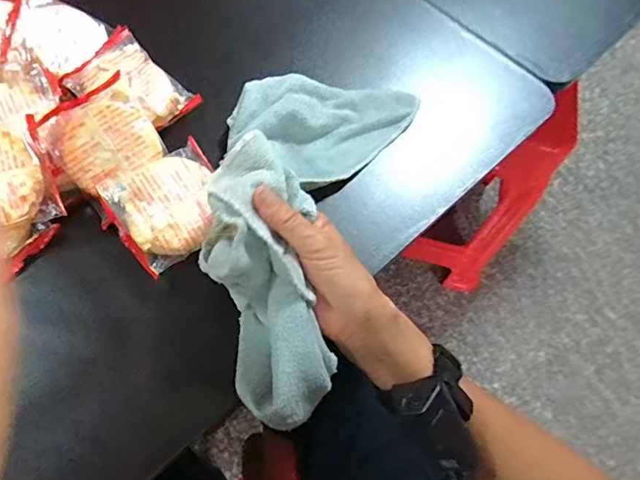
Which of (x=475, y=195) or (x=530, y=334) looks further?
(x=475, y=195)

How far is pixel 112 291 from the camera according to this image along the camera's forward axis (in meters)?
0.358

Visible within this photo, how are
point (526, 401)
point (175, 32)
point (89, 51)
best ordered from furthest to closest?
1. point (526, 401)
2. point (175, 32)
3. point (89, 51)

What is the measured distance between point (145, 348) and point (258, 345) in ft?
0.289

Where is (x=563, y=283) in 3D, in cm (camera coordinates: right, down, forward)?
(60.0, 11.7, 133.2)

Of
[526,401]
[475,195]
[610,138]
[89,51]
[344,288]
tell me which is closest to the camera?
[344,288]

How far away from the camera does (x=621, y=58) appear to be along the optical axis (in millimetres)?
1716

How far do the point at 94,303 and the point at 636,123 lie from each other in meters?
1.664

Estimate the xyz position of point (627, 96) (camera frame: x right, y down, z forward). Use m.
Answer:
(0.902, -0.421, 1.667)

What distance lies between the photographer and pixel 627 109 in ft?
5.289

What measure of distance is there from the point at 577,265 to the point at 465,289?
1.088ft

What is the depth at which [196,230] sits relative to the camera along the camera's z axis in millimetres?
373

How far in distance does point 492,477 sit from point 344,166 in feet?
0.883

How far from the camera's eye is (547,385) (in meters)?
1.173

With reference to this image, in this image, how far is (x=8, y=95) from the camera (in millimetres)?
368

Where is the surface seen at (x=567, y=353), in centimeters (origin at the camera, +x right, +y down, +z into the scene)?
(56.7, 27.3, 122.5)

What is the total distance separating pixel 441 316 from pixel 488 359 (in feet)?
0.454

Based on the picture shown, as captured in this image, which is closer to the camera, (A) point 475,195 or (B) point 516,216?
(B) point 516,216

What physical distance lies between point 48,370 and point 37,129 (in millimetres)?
192

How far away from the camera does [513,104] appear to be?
0.522 m

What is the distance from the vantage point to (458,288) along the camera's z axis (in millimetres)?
1230

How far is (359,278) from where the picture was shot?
34.4 cm
